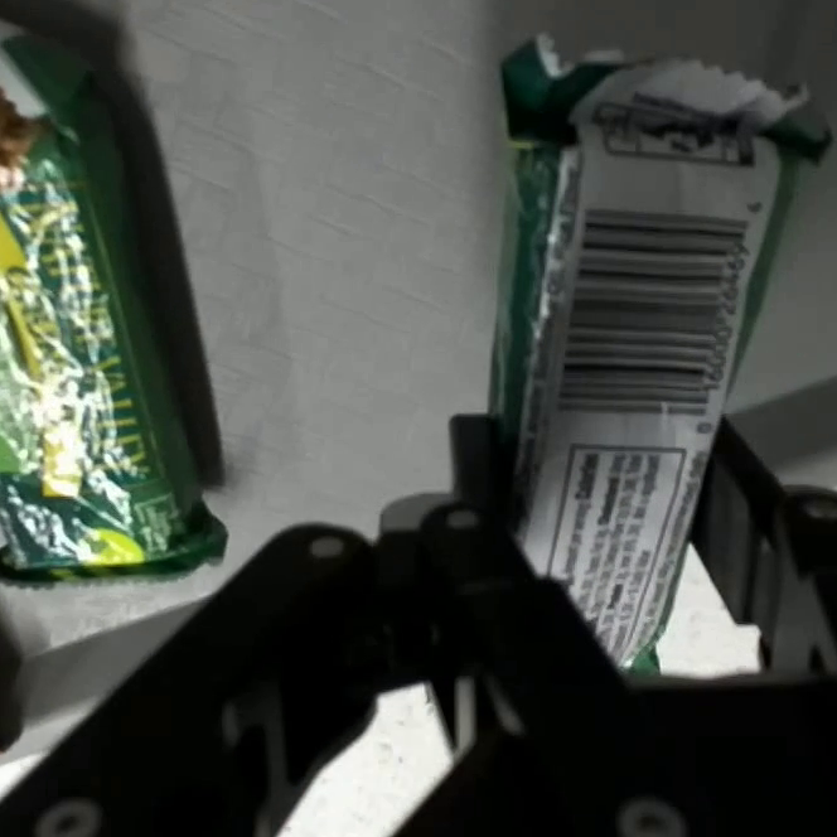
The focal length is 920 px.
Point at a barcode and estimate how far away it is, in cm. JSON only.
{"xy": [662, 259], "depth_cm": 13.0}
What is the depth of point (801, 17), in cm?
18.0
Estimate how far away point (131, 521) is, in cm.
20.0
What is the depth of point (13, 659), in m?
0.247
